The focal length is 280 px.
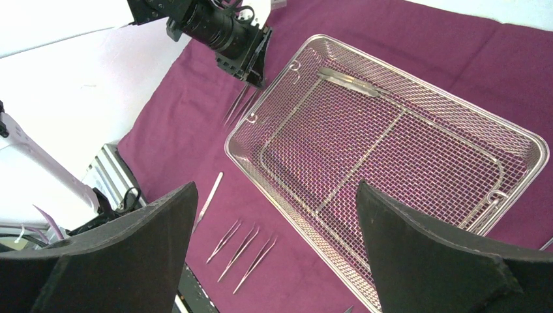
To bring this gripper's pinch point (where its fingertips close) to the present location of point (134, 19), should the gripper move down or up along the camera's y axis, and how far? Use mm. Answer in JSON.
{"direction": "up", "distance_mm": 176}

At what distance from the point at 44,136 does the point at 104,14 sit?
52.0 cm

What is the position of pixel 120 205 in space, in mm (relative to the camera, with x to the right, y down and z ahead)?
(-356, 109, 628)

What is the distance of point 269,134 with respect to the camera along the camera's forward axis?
0.51 meters

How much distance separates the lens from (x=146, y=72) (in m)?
0.73

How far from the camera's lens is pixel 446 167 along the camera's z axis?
36.9cm

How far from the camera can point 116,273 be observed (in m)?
0.07

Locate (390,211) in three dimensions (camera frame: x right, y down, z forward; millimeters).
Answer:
(41, 20, 104)

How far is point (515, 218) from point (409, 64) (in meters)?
0.25

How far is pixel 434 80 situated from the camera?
41.2 centimetres

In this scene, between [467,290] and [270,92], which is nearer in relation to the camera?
[467,290]

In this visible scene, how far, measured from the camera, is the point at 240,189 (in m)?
0.51

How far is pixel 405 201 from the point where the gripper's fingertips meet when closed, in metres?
0.29

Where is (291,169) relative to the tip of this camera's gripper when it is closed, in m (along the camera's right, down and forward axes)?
(0.022, 0.004, 0.326)

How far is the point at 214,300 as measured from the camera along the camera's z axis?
46.3cm

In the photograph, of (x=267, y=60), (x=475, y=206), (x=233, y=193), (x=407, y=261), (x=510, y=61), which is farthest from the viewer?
(x=267, y=60)

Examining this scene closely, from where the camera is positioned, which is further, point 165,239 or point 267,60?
point 267,60

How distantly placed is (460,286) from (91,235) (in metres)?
0.10

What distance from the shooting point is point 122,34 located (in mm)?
648

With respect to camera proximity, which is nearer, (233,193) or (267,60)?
(233,193)

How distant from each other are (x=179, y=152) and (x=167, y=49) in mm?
308

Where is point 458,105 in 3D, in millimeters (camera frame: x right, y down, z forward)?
(215, -61, 333)

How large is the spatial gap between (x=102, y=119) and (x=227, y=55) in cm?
47.7

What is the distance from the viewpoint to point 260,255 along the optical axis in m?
0.45

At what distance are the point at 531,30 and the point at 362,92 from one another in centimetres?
22.8

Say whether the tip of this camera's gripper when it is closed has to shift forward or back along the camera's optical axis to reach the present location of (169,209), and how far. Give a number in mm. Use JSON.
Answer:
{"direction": "back", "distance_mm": 40}

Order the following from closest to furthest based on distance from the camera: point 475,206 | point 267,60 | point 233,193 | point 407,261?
point 407,261 < point 475,206 < point 233,193 < point 267,60
